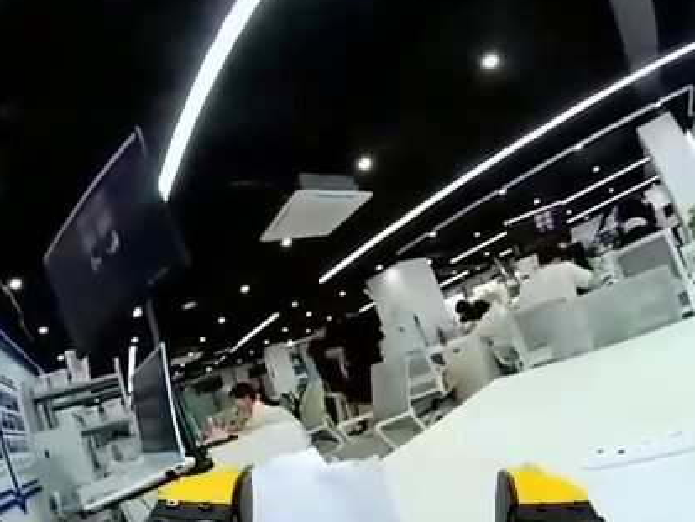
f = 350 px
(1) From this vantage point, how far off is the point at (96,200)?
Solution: Roughly 2.4 feet.
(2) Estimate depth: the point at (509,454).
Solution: Roughly 1.5 feet.
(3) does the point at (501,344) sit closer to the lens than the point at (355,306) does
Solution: Yep.
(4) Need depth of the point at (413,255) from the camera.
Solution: Roughly 17.9 feet.
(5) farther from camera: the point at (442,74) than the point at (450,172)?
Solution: Nope.
